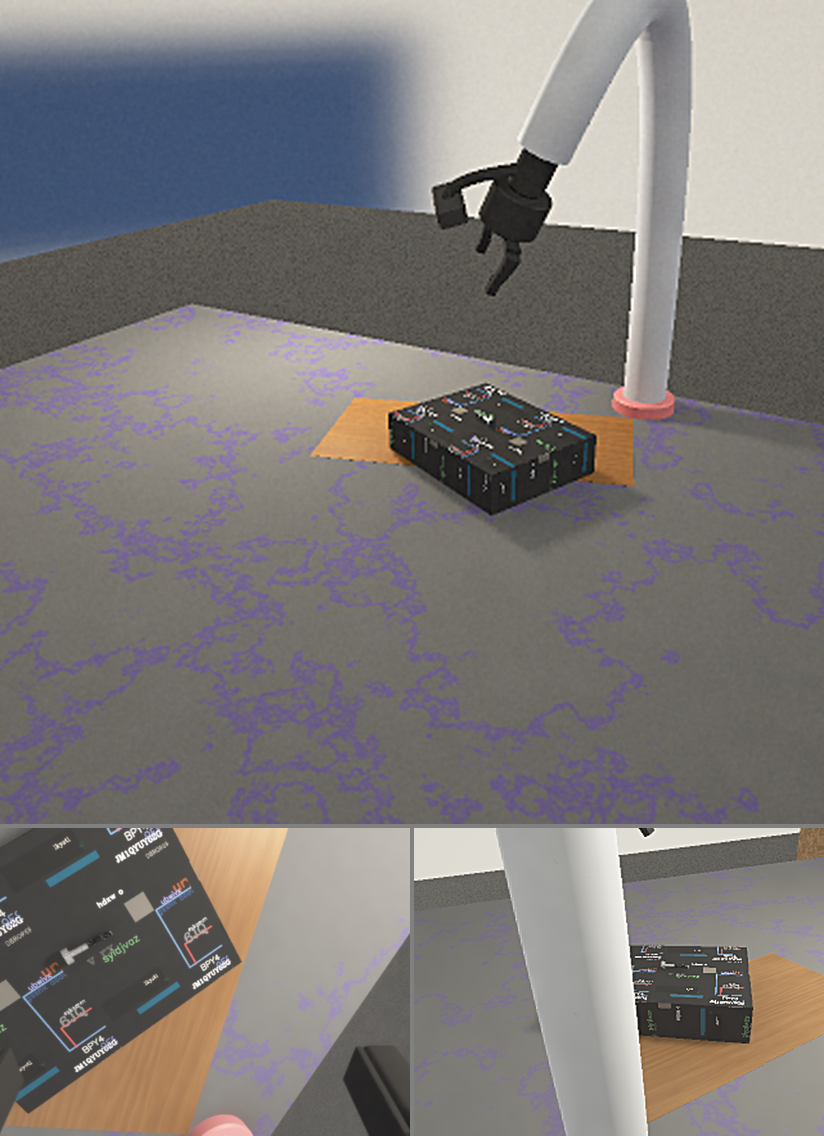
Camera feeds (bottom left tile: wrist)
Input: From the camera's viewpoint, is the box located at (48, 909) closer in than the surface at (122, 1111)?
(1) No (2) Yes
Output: (2) Yes
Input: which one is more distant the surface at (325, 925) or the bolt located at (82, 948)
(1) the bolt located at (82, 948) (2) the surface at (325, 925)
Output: (2) the surface at (325, 925)
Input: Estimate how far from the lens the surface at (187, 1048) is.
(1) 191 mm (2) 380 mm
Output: (2) 380 mm
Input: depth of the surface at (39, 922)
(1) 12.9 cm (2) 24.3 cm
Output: (2) 24.3 cm
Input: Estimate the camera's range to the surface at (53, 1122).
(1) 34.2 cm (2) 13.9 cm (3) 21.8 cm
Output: (1) 34.2 cm
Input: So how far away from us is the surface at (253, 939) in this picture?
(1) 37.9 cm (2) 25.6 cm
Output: (1) 37.9 cm
